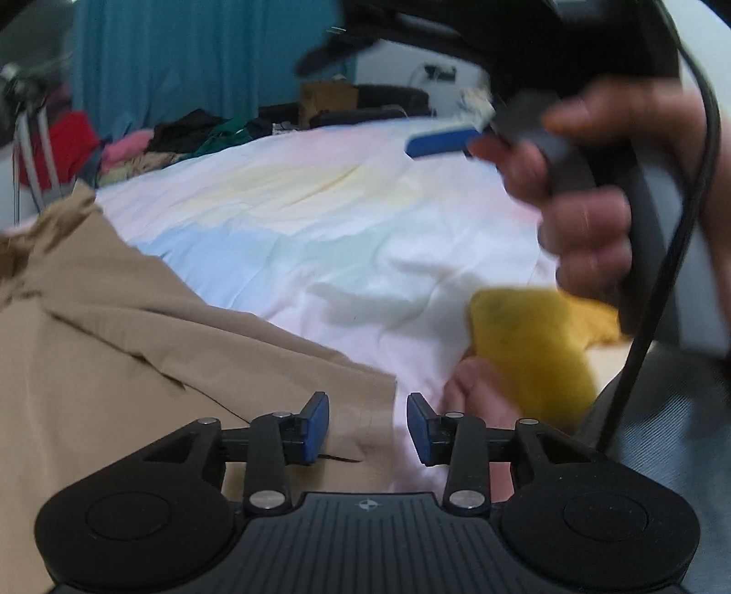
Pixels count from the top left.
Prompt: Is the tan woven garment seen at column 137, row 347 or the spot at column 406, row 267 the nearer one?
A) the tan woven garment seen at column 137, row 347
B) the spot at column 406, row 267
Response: A) the tan woven garment seen at column 137, row 347

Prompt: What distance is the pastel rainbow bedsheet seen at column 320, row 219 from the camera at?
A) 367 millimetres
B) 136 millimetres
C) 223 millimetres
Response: A) 367 millimetres

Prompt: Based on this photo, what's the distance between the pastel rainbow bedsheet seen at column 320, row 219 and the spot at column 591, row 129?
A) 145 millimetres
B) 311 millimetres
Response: B) 311 millimetres

